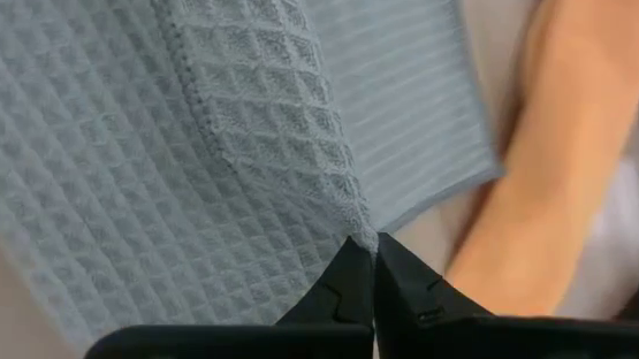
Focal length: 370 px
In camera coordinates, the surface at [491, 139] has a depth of 21.3 centimeters.
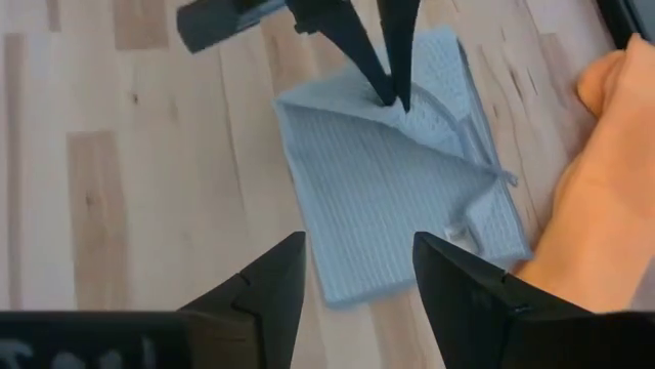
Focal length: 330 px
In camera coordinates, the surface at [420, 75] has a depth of 31.6 centimeters.
